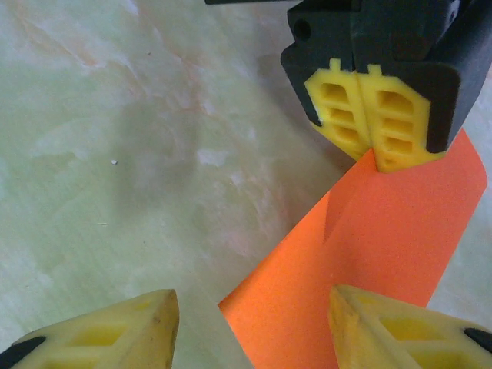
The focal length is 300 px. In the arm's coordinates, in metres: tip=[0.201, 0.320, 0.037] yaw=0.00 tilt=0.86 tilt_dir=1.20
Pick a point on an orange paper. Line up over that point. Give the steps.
Orange paper: pixel (383, 234)
Where the gripper would land: (245, 301)
Gap right in the picture ≈ 0.067 m
Gap up in the picture ≈ 0.026 m
Picture right, in the arm's axes = (cos(yaw), sin(yaw)) = (cos(0.00), sin(0.00)) = (1.000, 0.000)
Picture up, in the arm's axes = (-sin(yaw), cos(yaw)) = (0.000, 1.000)
Move = gap right × picture right + gap up × picture up = 0.067 × (1.000, 0.000) + 0.026 × (0.000, 1.000) = (0.067, 0.026) m
Target = tip + move = (0.201, 0.320) + (0.067, 0.026) = (0.268, 0.346) m
Distance to move = √(0.067² + 0.026²) = 0.072 m
Lined up to begin with (within 0.02 m)? 0.072 ≥ 0.02, so no
